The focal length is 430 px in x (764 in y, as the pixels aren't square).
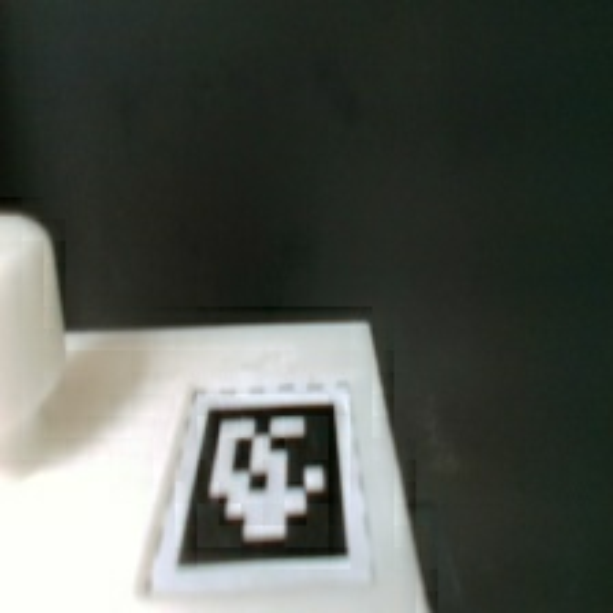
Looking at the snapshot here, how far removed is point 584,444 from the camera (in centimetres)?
16.5

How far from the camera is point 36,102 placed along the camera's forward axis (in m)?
0.131

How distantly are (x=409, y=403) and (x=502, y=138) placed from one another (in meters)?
0.060

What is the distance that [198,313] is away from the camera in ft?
0.485

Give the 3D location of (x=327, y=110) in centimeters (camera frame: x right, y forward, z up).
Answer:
(0.5, 13.4, 3.3)

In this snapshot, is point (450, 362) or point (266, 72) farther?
point (450, 362)

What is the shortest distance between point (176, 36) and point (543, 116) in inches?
4.48

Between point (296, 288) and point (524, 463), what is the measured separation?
0.096m

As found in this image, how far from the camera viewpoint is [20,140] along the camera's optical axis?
0.437 feet

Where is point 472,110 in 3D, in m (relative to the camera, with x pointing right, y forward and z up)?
(0.050, 0.136, 0.034)

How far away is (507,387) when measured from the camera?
158 mm

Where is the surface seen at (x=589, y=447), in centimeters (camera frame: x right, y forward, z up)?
(10.6, 16.5, -3.1)

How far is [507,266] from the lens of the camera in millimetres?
148

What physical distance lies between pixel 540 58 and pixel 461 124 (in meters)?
0.026

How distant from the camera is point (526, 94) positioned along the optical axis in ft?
0.443

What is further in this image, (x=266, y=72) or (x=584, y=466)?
(x=584, y=466)

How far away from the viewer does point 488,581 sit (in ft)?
0.584

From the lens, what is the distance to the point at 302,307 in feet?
0.488

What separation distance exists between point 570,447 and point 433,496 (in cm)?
5.2

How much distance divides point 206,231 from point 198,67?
0.029m

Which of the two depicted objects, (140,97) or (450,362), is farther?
(450,362)
